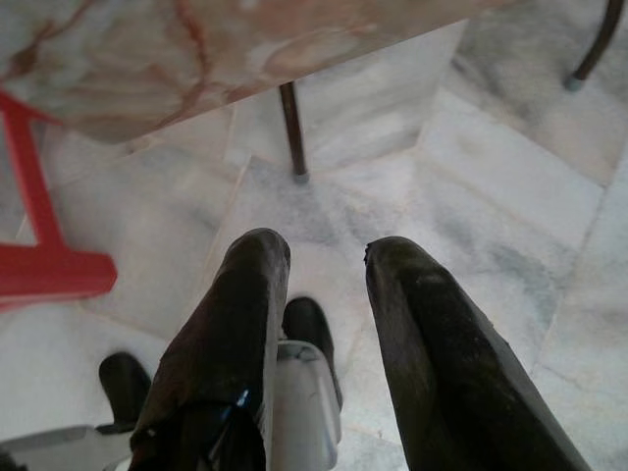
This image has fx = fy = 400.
[request] Please report the distance between the lens and the spot at pixel (526,104). Roughly is fine.
[reply] 65 centimeters
[request] Is the camera more than 50 centimeters away from the spot at pixel (352,133)?
[reply] Yes
[request] How far does the camera sit from the spot at pixel (558,137)? Roughly is fine.
[reply] 65 centimeters
